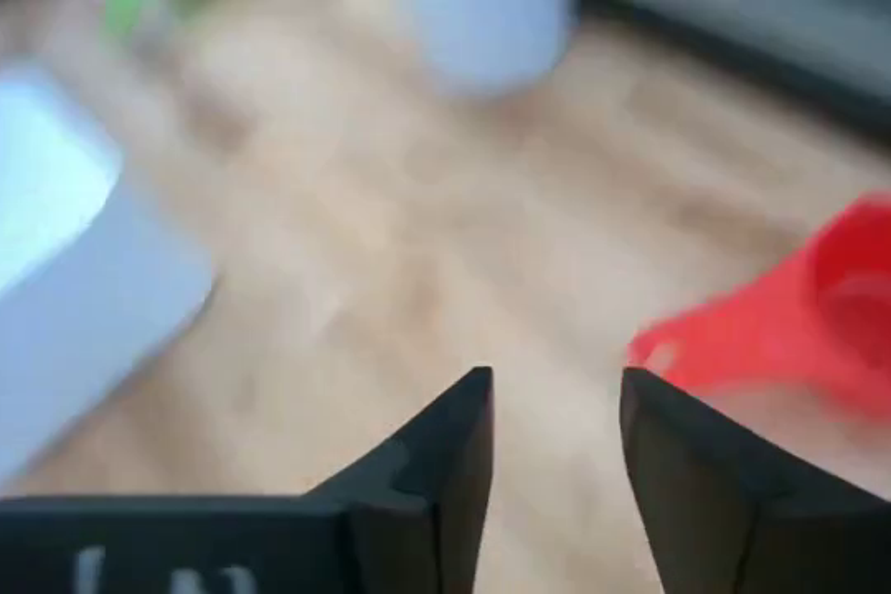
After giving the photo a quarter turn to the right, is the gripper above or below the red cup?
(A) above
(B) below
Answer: A
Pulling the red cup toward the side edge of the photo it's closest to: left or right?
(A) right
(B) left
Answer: A
